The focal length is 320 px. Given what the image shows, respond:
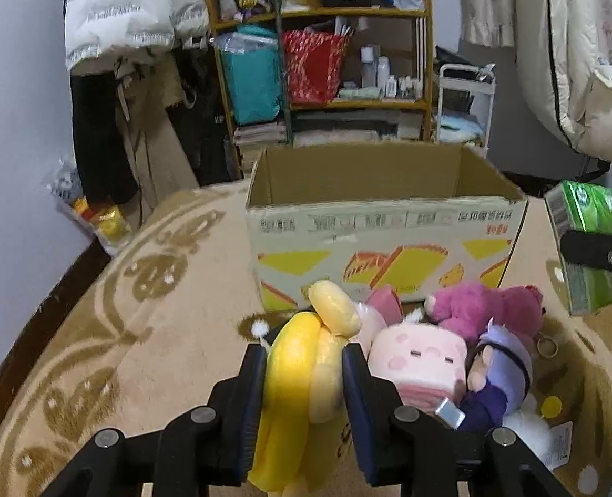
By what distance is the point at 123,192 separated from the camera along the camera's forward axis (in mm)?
940

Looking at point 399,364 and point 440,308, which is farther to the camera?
point 440,308

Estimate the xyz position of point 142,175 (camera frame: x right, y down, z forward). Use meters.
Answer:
(-0.559, -0.259, 0.997)

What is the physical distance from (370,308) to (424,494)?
0.208m

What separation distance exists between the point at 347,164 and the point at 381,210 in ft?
0.473

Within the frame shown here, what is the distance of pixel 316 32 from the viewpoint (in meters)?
0.849

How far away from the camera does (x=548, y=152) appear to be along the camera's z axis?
116.8 centimetres

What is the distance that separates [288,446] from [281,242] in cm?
17.1

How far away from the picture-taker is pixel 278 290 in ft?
0.924

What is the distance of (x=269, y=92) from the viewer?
93.5cm

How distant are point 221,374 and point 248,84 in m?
0.908

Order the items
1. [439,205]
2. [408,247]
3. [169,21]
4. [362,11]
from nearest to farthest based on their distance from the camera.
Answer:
1. [439,205]
2. [408,247]
3. [169,21]
4. [362,11]

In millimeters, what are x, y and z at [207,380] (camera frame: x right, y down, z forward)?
(-85, 112, 253)

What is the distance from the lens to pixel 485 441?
0.062m

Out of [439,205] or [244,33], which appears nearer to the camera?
[439,205]

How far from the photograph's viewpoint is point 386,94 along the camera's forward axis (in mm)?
1005

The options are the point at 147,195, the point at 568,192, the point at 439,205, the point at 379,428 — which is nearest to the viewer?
the point at 379,428

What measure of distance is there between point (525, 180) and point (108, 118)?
1.722 metres

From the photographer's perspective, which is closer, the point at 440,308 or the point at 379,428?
the point at 379,428

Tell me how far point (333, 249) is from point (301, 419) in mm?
170

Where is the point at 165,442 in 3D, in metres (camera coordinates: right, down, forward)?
(-0.032, 0.044, 0.059)

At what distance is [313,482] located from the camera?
97mm

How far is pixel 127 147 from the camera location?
91.0 centimetres
